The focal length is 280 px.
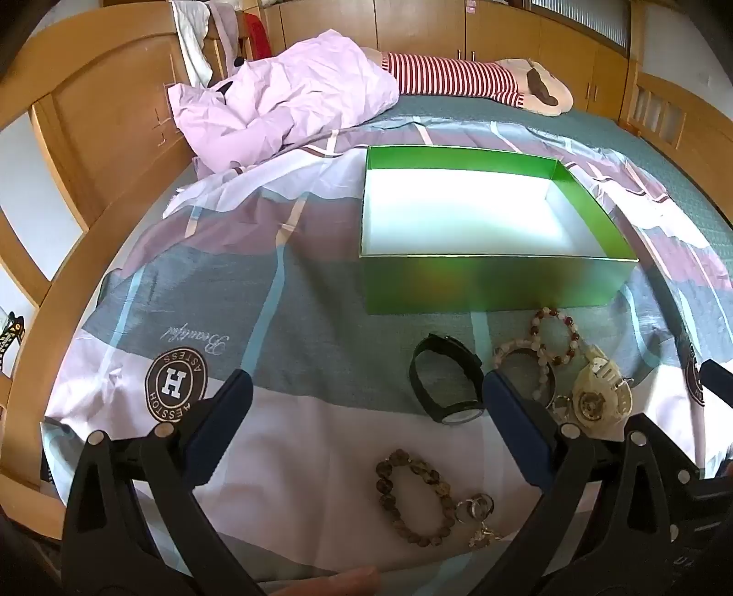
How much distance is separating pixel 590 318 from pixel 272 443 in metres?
0.316

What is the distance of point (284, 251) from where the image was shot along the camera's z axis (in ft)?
0.944

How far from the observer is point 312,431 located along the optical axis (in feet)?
0.612

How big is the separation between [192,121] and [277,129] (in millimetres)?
180

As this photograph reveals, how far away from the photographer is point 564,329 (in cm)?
22.0

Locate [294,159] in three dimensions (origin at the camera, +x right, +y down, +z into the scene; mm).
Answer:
(-124, -229, 437)

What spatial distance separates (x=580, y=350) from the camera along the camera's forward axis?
0.672ft

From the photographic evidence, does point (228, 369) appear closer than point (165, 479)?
No

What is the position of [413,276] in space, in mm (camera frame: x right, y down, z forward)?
(35, -12, 208)

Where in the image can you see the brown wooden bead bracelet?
(415, 498)

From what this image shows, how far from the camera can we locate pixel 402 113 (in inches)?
25.36

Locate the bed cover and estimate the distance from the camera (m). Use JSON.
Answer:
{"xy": [321, 321], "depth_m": 0.245}

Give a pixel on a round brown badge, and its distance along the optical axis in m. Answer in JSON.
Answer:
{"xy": [175, 378], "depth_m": 0.213}

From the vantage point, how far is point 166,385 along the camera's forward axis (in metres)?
0.209

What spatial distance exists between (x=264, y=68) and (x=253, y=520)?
0.745 m

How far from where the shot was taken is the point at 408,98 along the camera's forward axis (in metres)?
0.777

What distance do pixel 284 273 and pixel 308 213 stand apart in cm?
10.7

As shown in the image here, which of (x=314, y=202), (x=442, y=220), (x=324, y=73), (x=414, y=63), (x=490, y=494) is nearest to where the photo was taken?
(x=490, y=494)

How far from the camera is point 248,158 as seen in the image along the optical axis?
42.9 cm

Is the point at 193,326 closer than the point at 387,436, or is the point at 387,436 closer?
the point at 387,436
